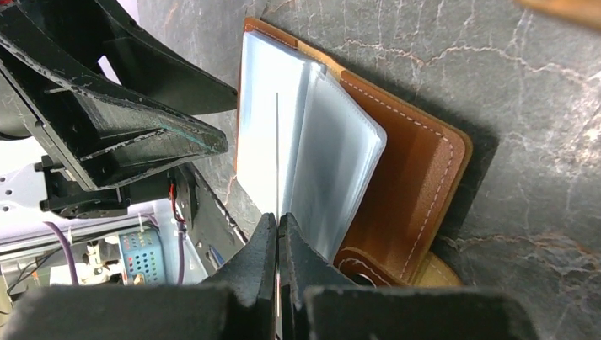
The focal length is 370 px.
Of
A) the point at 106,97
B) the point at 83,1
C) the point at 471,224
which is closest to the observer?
the point at 471,224

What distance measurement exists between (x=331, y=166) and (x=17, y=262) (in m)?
0.841

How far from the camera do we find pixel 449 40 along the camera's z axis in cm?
10.5

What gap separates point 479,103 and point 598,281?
0.049 m

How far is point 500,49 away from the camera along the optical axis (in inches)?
3.68

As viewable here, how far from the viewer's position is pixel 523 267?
9.7 centimetres

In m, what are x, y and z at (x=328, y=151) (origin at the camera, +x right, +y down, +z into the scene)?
(0.011, -0.007, 0.143)

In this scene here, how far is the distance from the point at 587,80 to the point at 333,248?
9.4 cm

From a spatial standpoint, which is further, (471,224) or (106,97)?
(106,97)

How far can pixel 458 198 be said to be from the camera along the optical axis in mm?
111

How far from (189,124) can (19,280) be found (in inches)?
30.58

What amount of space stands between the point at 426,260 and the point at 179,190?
39.6 cm

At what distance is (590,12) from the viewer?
77mm

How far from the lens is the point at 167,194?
0.475 meters

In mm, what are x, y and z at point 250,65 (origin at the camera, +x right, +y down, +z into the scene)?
(-28, -57, 200)

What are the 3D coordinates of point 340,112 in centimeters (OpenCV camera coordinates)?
(1.5, -2.1, 13.5)

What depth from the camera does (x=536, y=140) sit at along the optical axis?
0.294 ft

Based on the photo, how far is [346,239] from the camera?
0.149 meters

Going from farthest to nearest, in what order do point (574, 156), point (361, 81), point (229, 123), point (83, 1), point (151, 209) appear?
point (151, 209) > point (229, 123) > point (83, 1) > point (361, 81) > point (574, 156)

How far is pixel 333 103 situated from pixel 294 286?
0.271 ft

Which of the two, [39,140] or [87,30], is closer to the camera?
[39,140]

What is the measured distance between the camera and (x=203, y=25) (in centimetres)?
29.8

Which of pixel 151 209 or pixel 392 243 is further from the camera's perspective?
pixel 151 209
